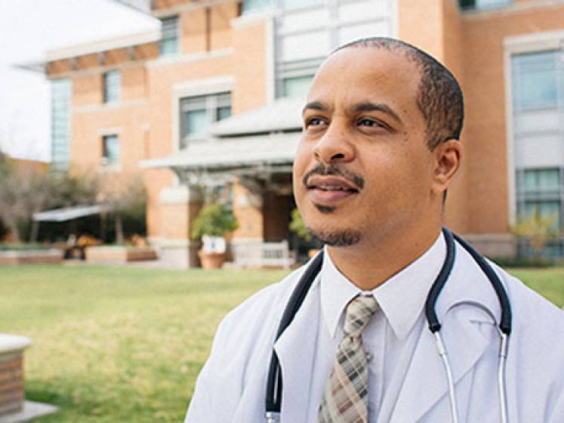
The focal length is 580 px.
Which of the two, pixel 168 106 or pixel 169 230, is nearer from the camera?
pixel 169 230

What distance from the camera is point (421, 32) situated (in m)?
16.3

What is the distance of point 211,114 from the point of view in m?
25.1

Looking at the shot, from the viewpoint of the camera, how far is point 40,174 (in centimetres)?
2768

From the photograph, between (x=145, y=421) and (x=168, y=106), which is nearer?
(x=145, y=421)

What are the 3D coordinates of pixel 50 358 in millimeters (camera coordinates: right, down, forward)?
(-2549, 1620, 6412)

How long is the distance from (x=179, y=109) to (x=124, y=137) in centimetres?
601

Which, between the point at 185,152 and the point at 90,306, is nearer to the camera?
the point at 90,306

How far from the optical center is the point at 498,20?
19.8m

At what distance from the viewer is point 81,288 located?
1350 cm

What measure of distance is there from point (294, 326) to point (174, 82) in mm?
25356

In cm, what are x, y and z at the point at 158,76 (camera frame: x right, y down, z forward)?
(-552, -601, 2595)

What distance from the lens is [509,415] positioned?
108 centimetres

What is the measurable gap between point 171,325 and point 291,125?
36.6 ft

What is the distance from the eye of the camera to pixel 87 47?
3214cm

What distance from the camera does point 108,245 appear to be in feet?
92.0

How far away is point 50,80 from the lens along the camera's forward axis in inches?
1363

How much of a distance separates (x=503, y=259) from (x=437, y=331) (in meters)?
18.4

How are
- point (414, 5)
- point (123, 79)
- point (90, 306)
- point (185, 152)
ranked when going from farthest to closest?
point (123, 79), point (185, 152), point (414, 5), point (90, 306)

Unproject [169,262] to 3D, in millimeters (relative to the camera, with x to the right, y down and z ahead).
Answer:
(-4066, 1841, 21034)

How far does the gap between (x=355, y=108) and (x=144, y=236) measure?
1118 inches

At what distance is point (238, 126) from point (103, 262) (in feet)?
27.2

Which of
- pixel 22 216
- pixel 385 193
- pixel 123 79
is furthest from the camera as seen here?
pixel 123 79
